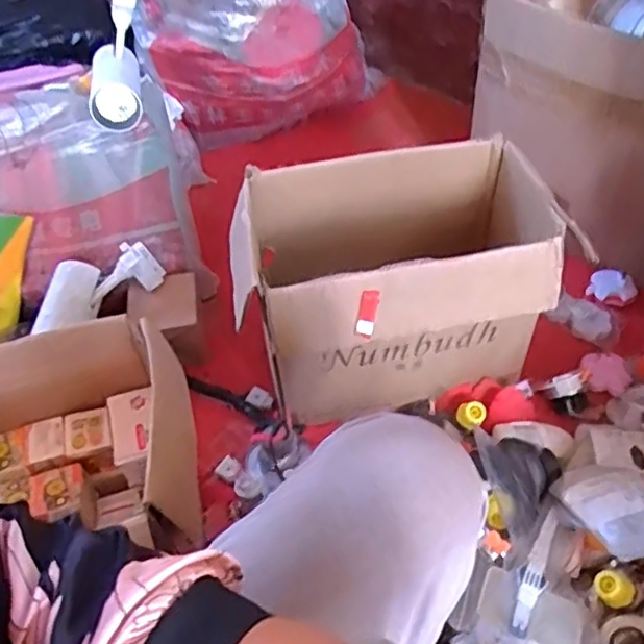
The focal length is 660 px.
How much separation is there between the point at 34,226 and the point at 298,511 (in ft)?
2.599

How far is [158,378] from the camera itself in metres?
0.628

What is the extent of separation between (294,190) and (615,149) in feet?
1.577

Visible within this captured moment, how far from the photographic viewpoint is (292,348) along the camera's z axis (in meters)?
0.809

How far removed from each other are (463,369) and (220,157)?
2.428 ft

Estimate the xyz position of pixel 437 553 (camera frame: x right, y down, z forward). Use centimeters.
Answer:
(7.3, 14.6, 41.5)

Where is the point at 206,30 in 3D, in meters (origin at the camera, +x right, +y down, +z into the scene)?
(-0.205, -0.518, 1.172)

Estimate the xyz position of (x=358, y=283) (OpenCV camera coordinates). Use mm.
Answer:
(41, -43, 739)

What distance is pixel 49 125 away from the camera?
105.3cm

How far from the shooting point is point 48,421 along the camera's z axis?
2.500 ft

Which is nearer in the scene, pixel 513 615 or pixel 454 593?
pixel 454 593

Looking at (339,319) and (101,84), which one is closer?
(339,319)

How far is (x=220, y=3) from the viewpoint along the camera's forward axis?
1116 millimetres

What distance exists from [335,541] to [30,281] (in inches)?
32.57

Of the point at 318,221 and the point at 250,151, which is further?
the point at 250,151

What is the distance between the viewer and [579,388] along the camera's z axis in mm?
941

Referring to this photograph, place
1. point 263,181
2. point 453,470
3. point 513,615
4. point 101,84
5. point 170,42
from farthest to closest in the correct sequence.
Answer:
point 170,42 → point 101,84 → point 263,181 → point 513,615 → point 453,470

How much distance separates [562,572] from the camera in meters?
0.753

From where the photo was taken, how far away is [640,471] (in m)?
0.840

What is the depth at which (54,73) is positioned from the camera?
120.3 cm

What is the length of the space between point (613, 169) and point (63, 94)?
888 millimetres

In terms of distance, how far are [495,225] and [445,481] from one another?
2.106 ft

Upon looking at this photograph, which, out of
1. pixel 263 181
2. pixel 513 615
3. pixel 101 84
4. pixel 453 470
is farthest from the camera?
pixel 101 84
